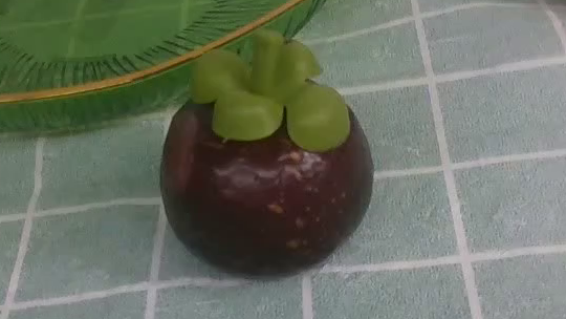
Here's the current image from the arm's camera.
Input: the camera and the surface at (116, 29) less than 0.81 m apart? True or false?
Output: true
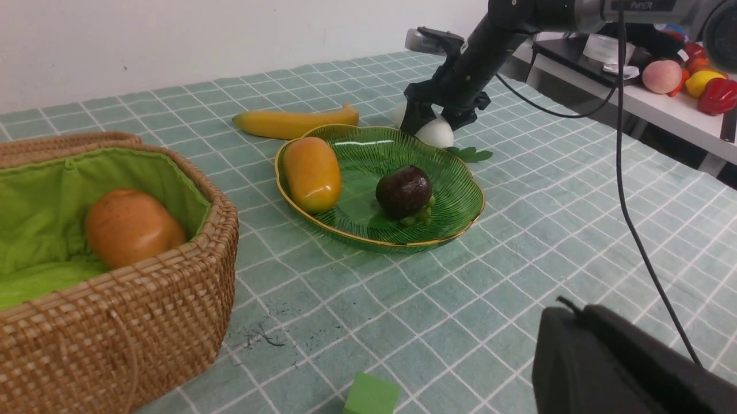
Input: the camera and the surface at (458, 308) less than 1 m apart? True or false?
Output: true
